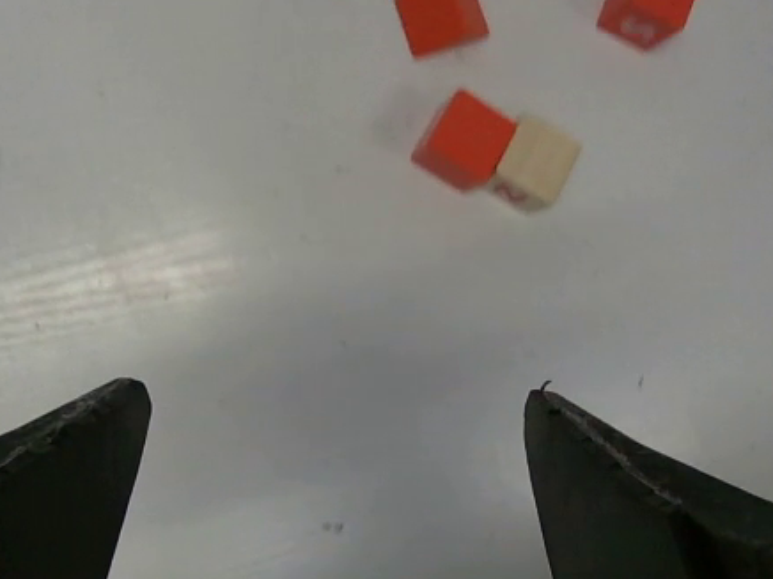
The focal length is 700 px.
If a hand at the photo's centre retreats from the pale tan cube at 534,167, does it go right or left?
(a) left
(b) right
a
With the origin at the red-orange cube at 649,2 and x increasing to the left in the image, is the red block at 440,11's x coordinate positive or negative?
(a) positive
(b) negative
a
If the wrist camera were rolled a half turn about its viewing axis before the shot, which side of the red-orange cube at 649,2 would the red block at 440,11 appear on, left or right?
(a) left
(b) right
b
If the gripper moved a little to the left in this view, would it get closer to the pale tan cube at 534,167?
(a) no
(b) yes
a
